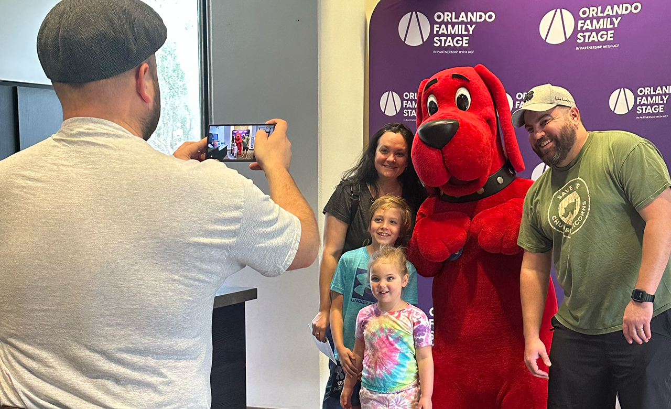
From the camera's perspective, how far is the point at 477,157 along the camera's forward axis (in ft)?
6.31

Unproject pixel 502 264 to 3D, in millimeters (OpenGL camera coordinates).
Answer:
(618, -221, -2078)

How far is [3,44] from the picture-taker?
3.64 m

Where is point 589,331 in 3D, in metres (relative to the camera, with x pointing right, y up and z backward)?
(0.86, -0.43, -1.90)

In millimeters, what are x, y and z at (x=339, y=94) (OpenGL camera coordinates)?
(29, 710, -3629)

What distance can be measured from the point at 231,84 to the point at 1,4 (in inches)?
60.6

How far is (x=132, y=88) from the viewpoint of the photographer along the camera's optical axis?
41.8 inches

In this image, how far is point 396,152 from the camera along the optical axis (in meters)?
2.31

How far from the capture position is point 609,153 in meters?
1.89

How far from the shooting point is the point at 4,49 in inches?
144

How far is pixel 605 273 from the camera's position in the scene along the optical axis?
1864 mm

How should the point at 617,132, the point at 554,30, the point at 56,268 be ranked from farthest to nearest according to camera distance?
the point at 554,30
the point at 617,132
the point at 56,268

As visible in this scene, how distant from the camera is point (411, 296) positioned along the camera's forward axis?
2.18m

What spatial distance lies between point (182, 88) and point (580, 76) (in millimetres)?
2679

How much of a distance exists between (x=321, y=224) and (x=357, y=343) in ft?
5.11

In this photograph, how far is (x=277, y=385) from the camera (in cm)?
372

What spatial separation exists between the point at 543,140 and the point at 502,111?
0.67 ft

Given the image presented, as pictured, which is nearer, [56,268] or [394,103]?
[56,268]

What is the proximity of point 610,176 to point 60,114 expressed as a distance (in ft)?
11.8

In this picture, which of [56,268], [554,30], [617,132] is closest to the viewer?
[56,268]

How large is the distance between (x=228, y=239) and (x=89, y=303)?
0.25 meters

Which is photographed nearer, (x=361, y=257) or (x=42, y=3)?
(x=361, y=257)
